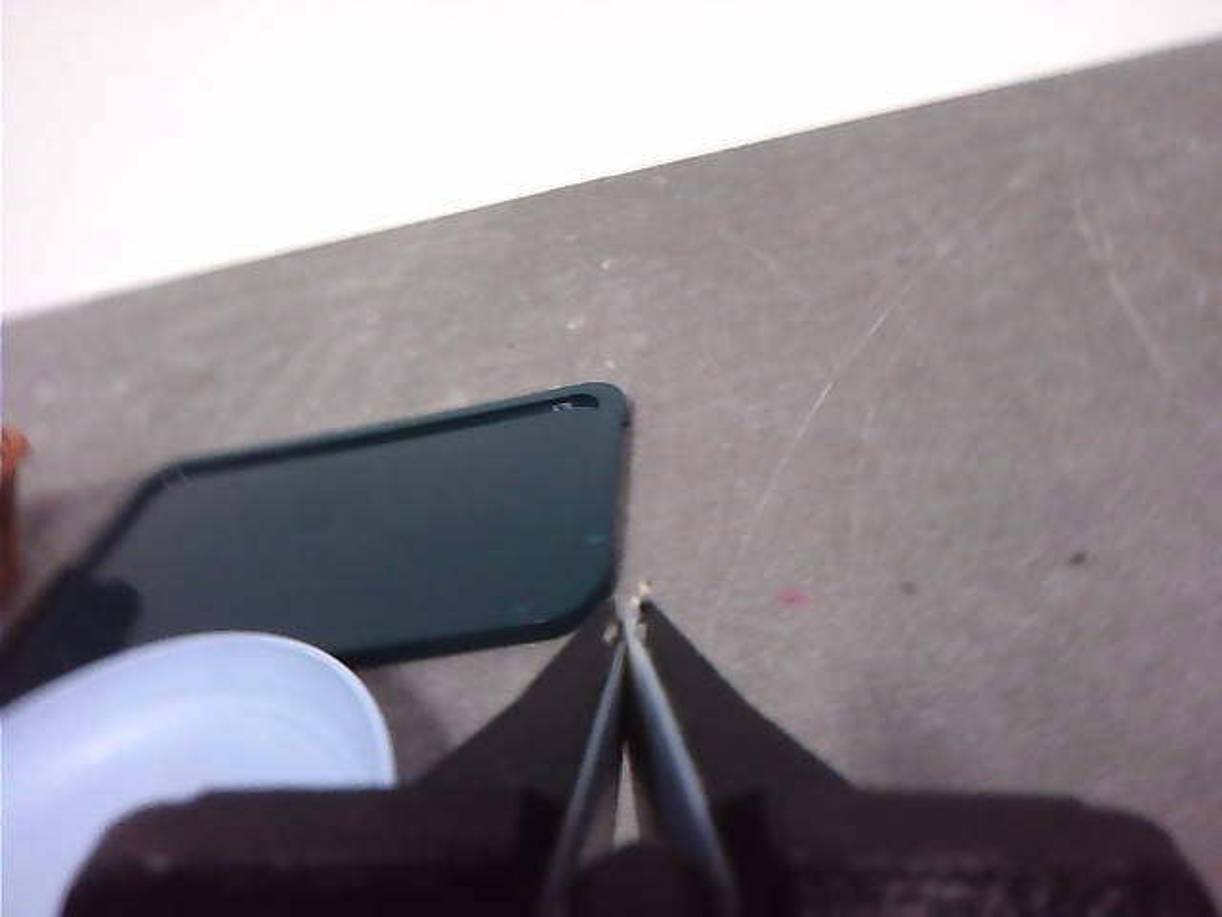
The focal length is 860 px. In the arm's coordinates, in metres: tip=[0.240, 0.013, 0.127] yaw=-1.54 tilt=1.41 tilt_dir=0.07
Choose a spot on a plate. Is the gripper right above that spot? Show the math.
Plate: at (184, 744)
Going straight down, the gripper lands: below the image
Error right in the image ≈ -0.182 m
Error up in the image ≈ 0.114 m
Image right, in the arm's axes = (cos(yaw), sin(yaw)) = (cos(-1.54), sin(-1.54)) = (0.031, -1.000)
Image up, in the arm's axes = (-sin(yaw), cos(yaw)) = (1.000, 0.031)
Move = error right × image right + error up × image up = -0.182 × (0.031, -1.000) + 0.114 × (1.000, 0.031) = (0.108, 0.186) m
Target = tip + move = (0.240, 0.013) + (0.108, 0.186) = (0.348, 0.199) m
Length of the move = √(0.108² + 0.186²) = 0.215 m
Lined up (within 0.02 m)? 0.215 ≥ 0.02, so no
